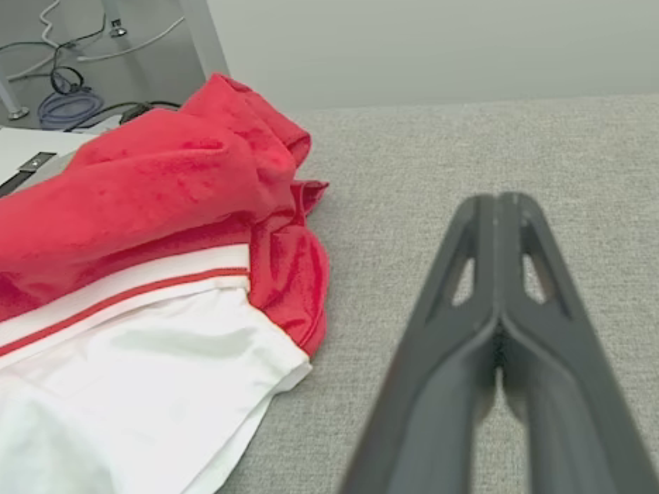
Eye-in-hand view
### What's the camera depth reading for the point at (x=317, y=307)?
0.309 m.

### Which of these two is further from the camera: the point at (x=185, y=73), the point at (x=269, y=204)?
The point at (x=185, y=73).

### Of the point at (x=435, y=65) and the point at (x=251, y=227), which sits deeper in the scene?
The point at (x=435, y=65).

### Which is nearer to us in this shot, the point at (x=541, y=130) or the point at (x=240, y=120)?
The point at (x=240, y=120).

### Determine the distance from the point at (x=185, y=73) to the point at (x=251, y=227).
1.216 m.

### Give the 3D distance separating the point at (x=435, y=65) and the point at (x=240, y=120).
0.444 m.

